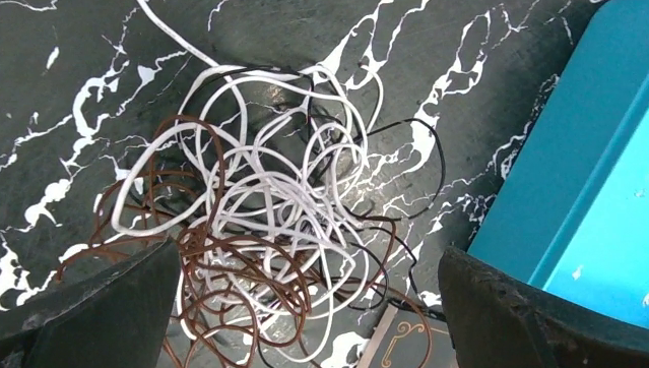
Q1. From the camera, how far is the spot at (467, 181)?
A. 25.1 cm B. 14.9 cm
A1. A

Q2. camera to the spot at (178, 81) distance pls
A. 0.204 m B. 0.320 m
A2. A

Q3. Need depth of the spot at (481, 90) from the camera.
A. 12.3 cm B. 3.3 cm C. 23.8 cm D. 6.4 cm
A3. C

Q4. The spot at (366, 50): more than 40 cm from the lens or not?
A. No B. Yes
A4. A

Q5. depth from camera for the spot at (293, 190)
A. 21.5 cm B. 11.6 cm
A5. A

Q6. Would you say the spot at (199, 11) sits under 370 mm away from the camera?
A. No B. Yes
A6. B

